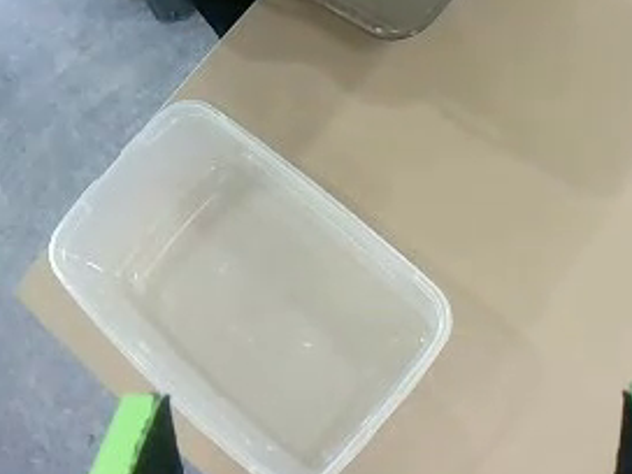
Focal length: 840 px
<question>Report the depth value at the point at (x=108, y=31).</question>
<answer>It's 194.6cm away.</answer>
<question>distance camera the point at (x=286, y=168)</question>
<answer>The camera is 70.1cm from the point at (x=286, y=168).</answer>
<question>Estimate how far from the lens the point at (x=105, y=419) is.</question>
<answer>I'd say 166.8cm.</answer>
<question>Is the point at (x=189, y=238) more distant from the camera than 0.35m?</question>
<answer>Yes.</answer>
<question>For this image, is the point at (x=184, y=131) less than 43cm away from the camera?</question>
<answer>No.</answer>
